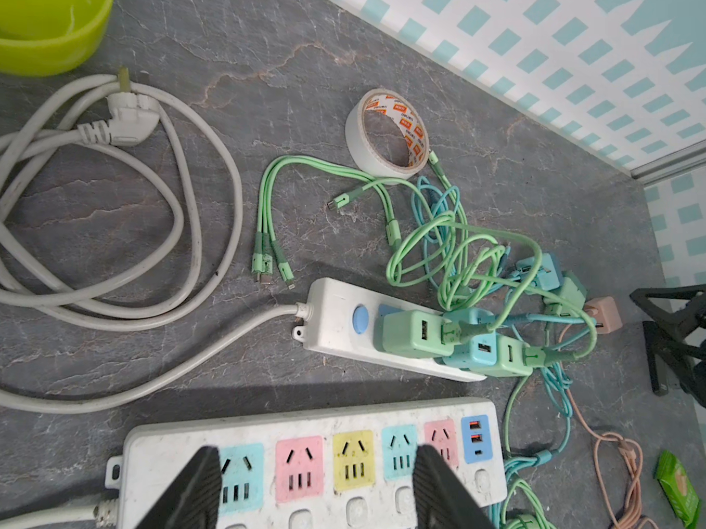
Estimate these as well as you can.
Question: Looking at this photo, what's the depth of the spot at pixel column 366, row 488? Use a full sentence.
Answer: The camera sees the spot at pixel column 366, row 488 at a depth of 242 millimetres.

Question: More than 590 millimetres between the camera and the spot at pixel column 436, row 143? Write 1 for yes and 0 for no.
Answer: 0

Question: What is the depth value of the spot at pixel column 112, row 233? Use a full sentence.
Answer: The camera sees the spot at pixel column 112, row 233 at a depth of 216 millimetres.

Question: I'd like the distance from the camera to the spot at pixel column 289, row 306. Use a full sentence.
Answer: Along the camera's viewing axis, the spot at pixel column 289, row 306 is 260 millimetres out.

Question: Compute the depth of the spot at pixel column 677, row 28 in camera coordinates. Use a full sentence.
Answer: The spot at pixel column 677, row 28 sits 504 millimetres from the camera.

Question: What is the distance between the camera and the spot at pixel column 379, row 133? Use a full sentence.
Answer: The distance from the camera to the spot at pixel column 379, row 133 comes out to 380 millimetres.

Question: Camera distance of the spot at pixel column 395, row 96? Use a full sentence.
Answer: By my estimate, the spot at pixel column 395, row 96 is 372 millimetres from the camera.

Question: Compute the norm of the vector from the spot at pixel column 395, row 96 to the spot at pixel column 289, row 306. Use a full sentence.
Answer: The distance of the spot at pixel column 395, row 96 from the spot at pixel column 289, row 306 is about 241 millimetres.

